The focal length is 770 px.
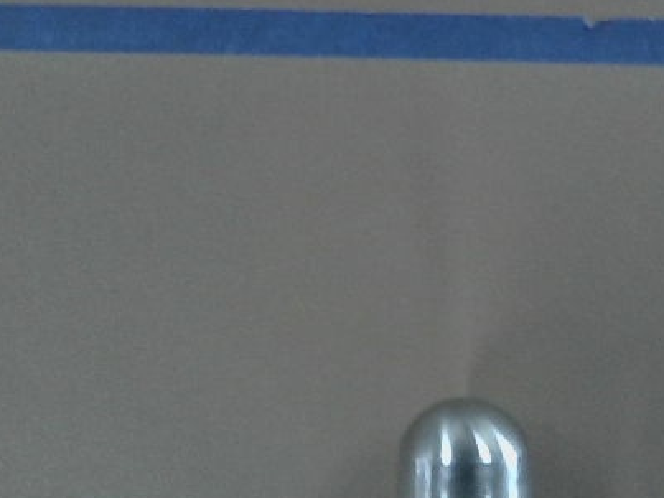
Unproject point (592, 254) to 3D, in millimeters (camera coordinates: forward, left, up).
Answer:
(160, -56, -1)

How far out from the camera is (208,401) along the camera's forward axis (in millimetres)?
169

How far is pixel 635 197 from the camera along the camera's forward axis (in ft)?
0.521

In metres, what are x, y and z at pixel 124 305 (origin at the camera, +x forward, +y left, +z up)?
(0.171, 0.044, -0.012)

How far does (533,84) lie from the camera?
16.1 centimetres

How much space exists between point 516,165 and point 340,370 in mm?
58

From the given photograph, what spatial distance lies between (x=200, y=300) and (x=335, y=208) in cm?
3.5

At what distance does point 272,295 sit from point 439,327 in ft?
0.120

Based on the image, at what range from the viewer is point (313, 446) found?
167 millimetres

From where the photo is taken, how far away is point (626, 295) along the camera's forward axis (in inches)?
6.26

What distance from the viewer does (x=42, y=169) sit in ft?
0.564

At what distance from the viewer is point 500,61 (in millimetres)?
161

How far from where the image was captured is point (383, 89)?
0.538 feet

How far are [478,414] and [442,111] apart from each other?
0.212 feet

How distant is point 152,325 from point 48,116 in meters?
0.050

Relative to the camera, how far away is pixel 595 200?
0.160 m

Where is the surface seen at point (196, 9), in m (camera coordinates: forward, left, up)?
(0.168, 0.028, 0.051)

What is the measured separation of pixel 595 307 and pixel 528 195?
0.092 feet
